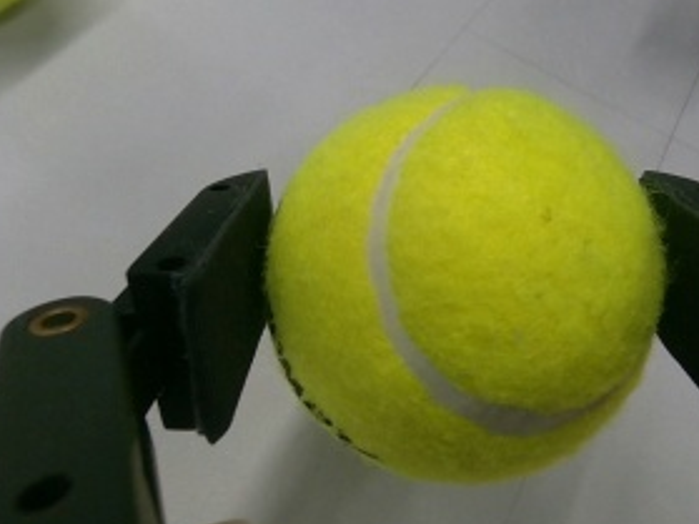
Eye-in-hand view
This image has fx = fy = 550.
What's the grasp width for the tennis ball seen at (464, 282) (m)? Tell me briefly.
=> About 0.054 meters.
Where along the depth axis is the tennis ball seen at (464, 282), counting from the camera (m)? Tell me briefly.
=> Maybe 0.060 meters.
